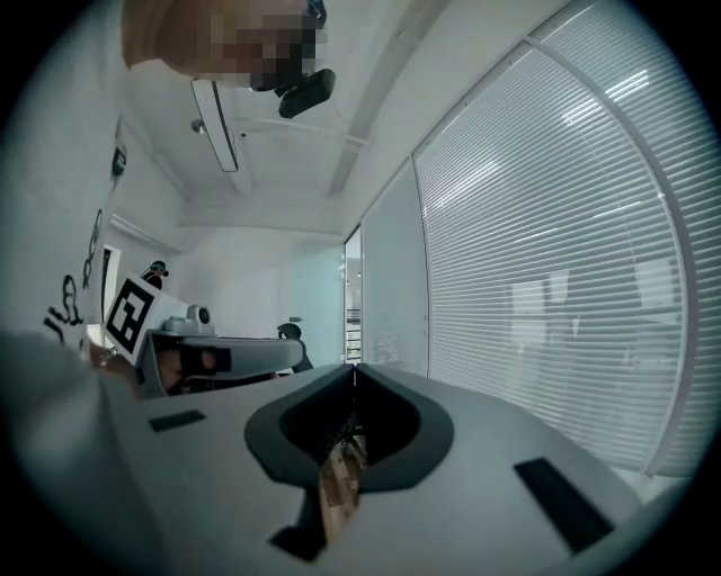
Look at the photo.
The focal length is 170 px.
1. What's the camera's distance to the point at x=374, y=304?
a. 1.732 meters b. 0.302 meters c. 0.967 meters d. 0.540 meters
a.
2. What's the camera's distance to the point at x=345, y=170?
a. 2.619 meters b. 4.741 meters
a.
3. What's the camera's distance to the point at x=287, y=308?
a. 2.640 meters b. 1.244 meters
a.
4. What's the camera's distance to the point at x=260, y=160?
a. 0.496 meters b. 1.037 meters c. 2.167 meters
c.
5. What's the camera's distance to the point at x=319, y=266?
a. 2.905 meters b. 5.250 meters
a.
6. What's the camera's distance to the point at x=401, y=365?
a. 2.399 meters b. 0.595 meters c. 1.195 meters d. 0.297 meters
c.
